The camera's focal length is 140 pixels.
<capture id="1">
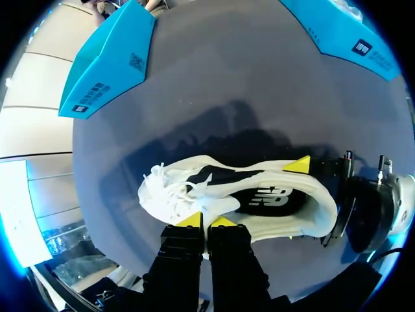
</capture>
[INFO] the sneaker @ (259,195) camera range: 17.0 centimeters.
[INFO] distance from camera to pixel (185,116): 23.9 centimeters.
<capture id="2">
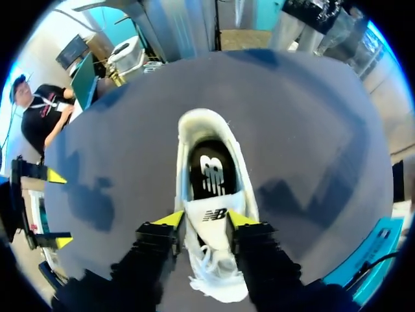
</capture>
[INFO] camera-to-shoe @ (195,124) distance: 12.3 centimeters.
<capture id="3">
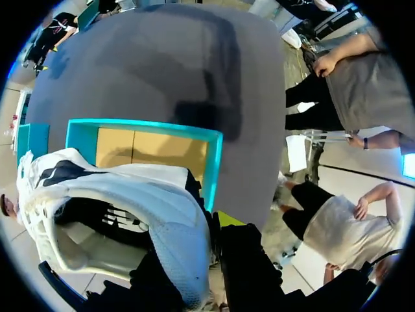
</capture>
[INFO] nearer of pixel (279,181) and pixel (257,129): Pixel (257,129).
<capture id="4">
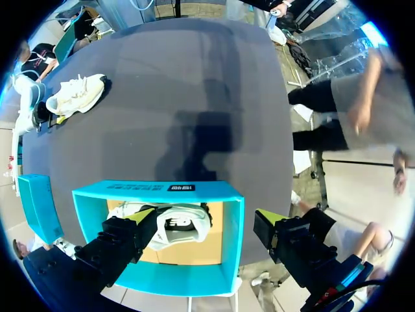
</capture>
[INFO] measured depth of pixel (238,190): 36.6 centimeters.
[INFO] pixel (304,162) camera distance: 121.9 centimeters.
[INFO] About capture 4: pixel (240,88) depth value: 36.0 centimeters.
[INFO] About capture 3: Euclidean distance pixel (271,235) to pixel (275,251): 38.1 centimeters.
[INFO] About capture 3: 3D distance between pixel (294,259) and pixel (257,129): 216.1 centimeters.
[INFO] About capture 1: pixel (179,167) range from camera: 21.6 centimeters.
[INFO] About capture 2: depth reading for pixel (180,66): 28.9 centimeters.
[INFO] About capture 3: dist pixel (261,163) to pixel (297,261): 205.1 centimeters.
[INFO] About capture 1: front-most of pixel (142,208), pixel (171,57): Pixel (171,57).
